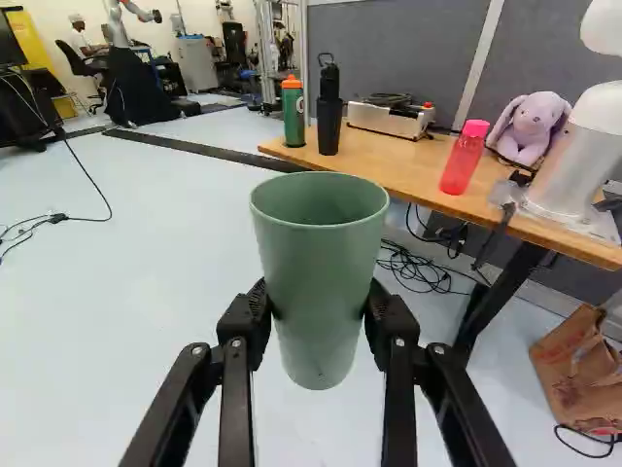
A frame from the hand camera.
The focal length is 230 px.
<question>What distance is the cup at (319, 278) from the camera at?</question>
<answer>Maybe 0.122 m.</answer>
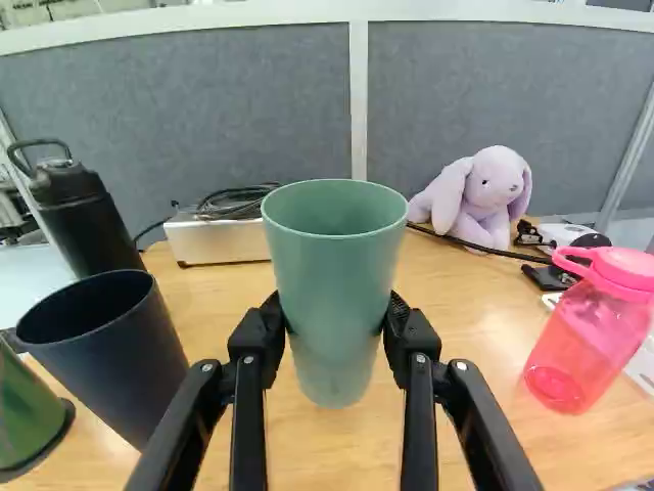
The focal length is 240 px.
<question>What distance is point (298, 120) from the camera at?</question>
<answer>Maybe 0.589 m.</answer>
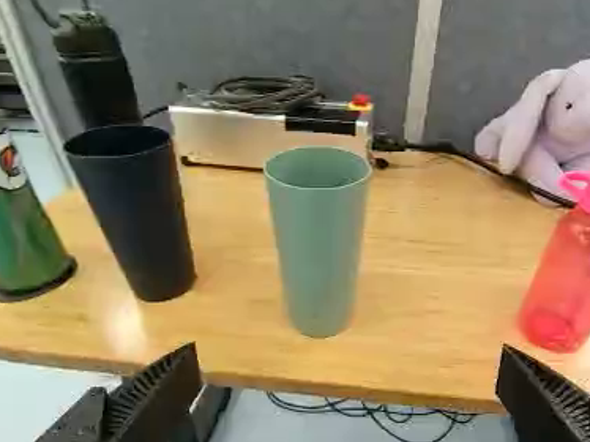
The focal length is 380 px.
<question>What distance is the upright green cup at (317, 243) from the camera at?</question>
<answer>Maybe 0.303 m.</answer>
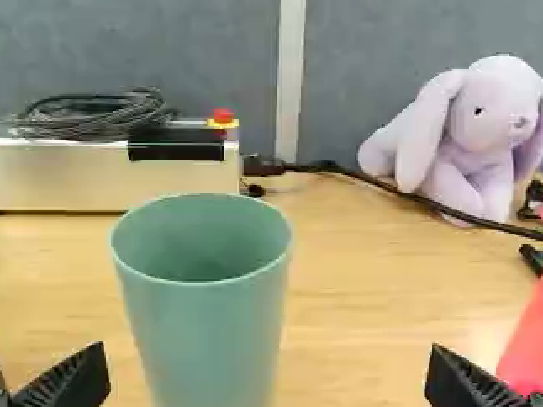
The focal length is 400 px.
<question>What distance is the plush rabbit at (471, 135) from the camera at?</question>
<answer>Maybe 0.518 m.</answer>
